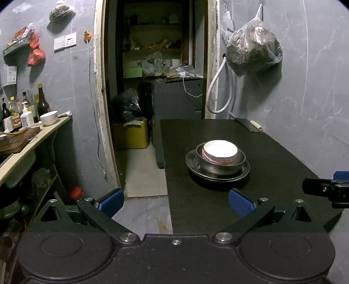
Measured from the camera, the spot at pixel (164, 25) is 174 cm away.
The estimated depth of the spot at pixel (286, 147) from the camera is 56 cm.
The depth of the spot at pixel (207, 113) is 112 cm.
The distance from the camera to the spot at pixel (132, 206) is 125 cm.
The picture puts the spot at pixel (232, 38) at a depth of 58 cm.
